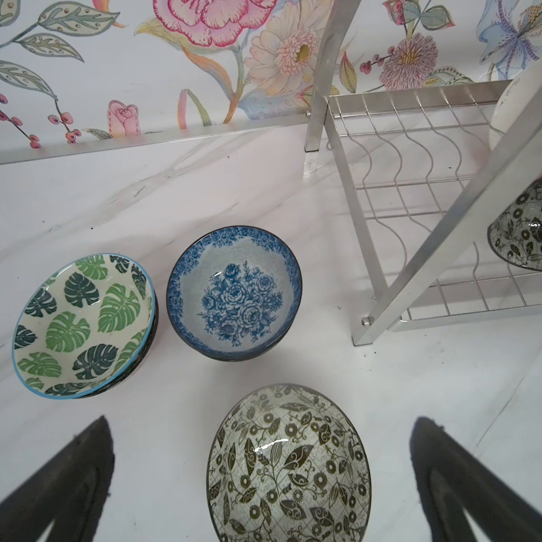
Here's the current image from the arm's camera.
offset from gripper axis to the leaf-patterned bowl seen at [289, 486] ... 21mm to the right / 166mm down.
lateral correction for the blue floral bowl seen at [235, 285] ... 28mm to the left.
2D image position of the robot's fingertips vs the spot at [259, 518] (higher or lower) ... Higher.
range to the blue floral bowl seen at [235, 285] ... 308mm.
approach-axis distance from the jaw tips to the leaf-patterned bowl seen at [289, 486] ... 77mm.
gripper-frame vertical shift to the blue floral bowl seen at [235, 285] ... 69mm down.
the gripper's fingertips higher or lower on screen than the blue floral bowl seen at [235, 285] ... Lower.
